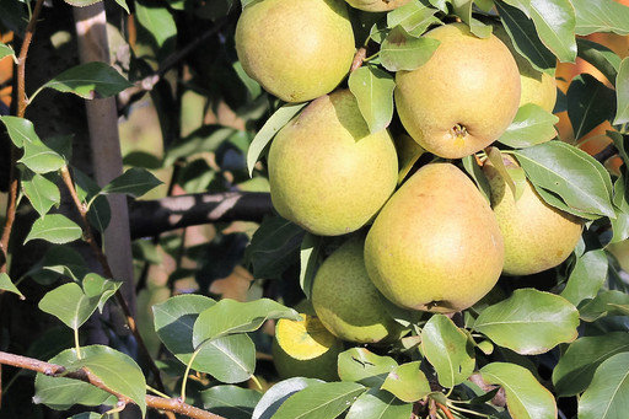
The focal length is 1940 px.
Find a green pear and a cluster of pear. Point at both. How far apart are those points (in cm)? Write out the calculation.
Green pear: at (434, 243), depth ≈ 98.5 cm
Cluster of pear: at (387, 195), depth ≈ 103.4 cm
Offset across the image ≈ 3.4 cm
Depth offset = 103.4 − 98.5 = 4.9 cm
Straight-line distance = √(offset across the image² + depth offset²) = √(3.4² + 4.9²) = 6.0 cm
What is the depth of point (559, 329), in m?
1.05
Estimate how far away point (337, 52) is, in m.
1.02
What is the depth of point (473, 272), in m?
0.99
